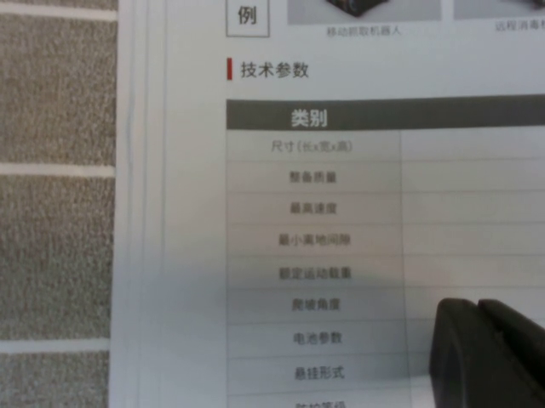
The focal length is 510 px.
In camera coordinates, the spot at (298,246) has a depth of 130 millimeters.
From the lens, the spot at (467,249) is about 128 millimeters away.
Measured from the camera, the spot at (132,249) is 129 millimeters away.
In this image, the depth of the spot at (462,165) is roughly 132 millimeters.
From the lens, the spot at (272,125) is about 136 millimeters away.
